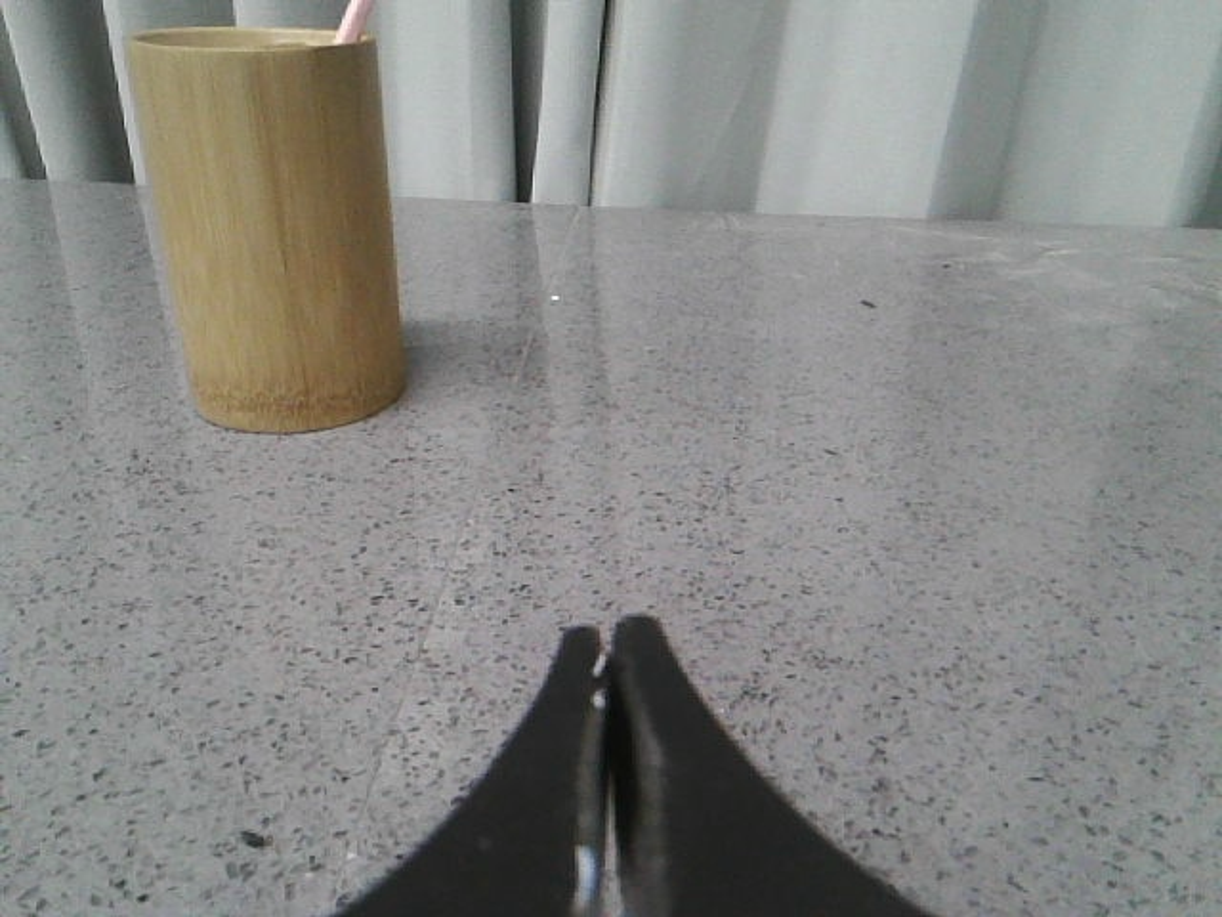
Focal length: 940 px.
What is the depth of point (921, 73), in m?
0.62
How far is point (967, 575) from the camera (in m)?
0.27
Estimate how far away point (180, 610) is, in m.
0.25
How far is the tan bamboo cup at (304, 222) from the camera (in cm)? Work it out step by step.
True size ≈ 7.4 cm
Edges: (162, 236), (390, 215)
Apparent size = √((390 - 162)² + (236 - 215)²) = 229 px
Depth = focal length · true size / apparent size = 940 · 7.4 / 229 = 30.4 cm
